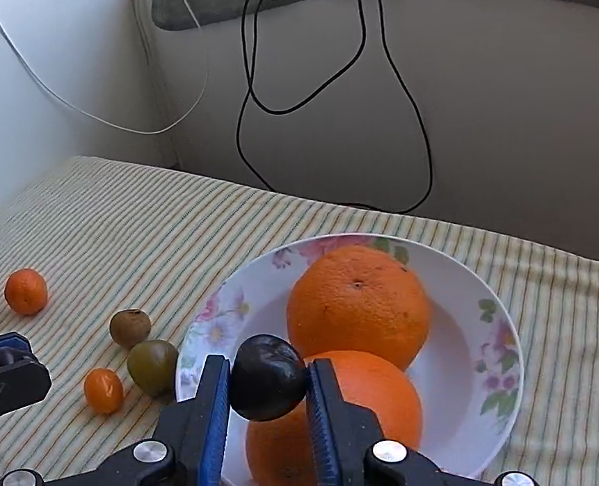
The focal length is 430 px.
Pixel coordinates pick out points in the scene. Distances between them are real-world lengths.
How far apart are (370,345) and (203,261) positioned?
0.569ft

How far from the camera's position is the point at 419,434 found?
0.467 feet

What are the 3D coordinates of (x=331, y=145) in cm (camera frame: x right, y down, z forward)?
(4.3, -12.7, 54.9)

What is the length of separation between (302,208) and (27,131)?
1.246 ft

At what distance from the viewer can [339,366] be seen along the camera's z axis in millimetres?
148

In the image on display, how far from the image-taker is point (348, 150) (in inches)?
21.37

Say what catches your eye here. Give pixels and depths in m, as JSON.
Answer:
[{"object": "greenish fruit", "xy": [153, 367], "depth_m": 0.220}, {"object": "kiwi", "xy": [130, 327], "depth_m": 0.251}, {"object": "small mandarin", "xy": [102, 390], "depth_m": 0.216}]

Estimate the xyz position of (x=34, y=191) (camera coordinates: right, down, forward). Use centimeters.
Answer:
(-32.5, -6.8, 45.4)

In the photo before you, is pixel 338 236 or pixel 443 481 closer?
pixel 443 481

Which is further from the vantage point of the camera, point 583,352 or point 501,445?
point 583,352

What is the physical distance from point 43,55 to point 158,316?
40.8cm

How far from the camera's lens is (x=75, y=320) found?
0.285 m

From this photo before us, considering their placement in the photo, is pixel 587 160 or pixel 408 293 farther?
pixel 587 160

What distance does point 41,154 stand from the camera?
18.94 inches

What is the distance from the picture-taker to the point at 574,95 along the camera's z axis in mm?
361

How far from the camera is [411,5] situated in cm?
39.0

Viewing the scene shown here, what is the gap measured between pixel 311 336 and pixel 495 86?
361 mm

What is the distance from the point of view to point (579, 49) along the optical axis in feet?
1.079
